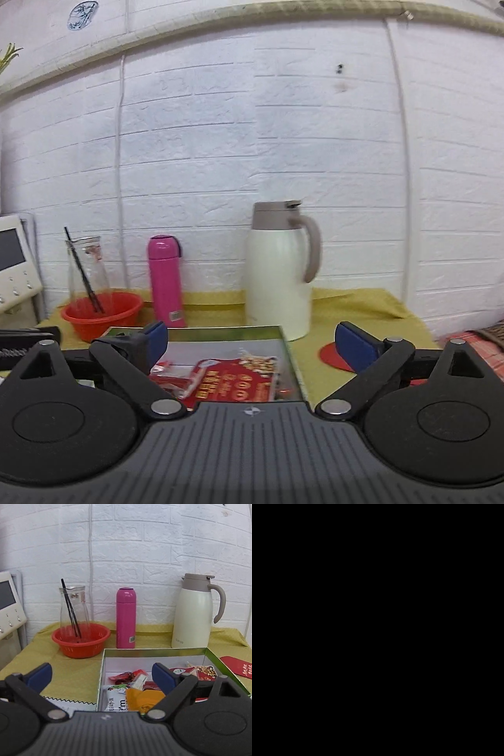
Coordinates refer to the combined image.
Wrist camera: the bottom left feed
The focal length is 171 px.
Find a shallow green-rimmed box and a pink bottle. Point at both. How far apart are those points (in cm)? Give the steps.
Shallow green-rimmed box: pixel (218, 662), depth ~ 33.6 cm
Pink bottle: pixel (126, 618), depth ~ 52.7 cm
Offset in the image plane ~ 23.5 cm
Depth offset = 52.7 - 33.6 = 19.1 cm
Distance = sqrt(offset in the image plane**2 + depth offset**2) = sqrt(23.5**2 + 19.1**2) = 30.3 cm
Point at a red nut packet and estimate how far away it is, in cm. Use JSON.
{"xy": [204, 670], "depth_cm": 32.8}
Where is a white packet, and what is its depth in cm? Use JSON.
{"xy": [116, 700], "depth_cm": 28.2}
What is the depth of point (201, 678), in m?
0.295
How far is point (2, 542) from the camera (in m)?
0.572
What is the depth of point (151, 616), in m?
0.607
